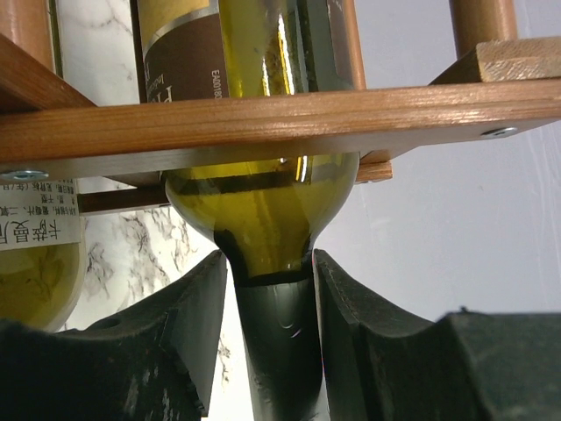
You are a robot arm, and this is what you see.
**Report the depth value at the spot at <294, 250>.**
Approximately 11.6 cm

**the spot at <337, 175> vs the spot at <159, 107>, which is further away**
The spot at <337, 175>

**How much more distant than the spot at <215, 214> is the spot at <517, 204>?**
Approximately 12.3 cm

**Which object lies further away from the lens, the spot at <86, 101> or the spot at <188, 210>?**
The spot at <188, 210>

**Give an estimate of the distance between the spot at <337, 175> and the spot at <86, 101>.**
Approximately 7.2 cm

